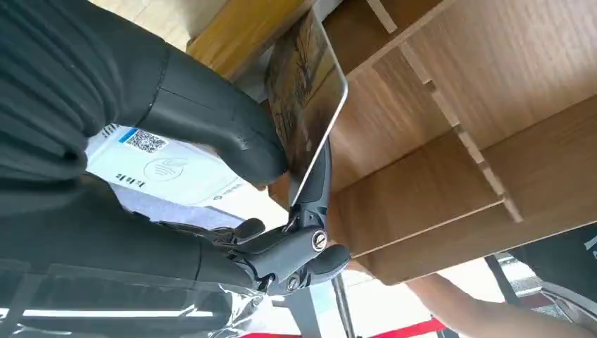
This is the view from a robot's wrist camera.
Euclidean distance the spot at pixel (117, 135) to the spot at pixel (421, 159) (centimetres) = 20.5
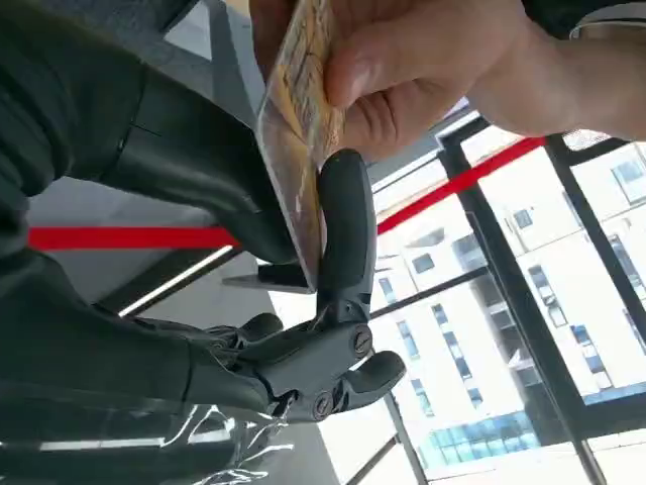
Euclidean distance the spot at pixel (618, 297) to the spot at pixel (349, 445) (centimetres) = 225.2
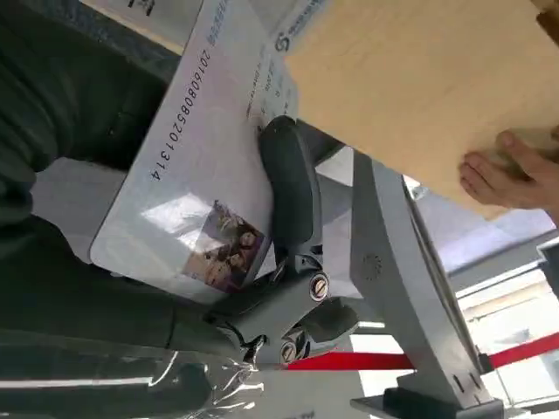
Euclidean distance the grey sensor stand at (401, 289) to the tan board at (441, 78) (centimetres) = 102.3
